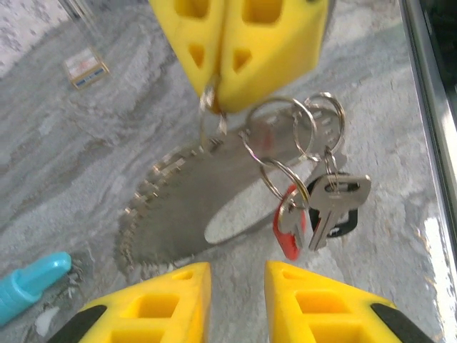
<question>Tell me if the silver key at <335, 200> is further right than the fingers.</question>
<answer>Yes.</answer>
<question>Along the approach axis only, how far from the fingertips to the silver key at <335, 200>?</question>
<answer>3.6 cm.</answer>
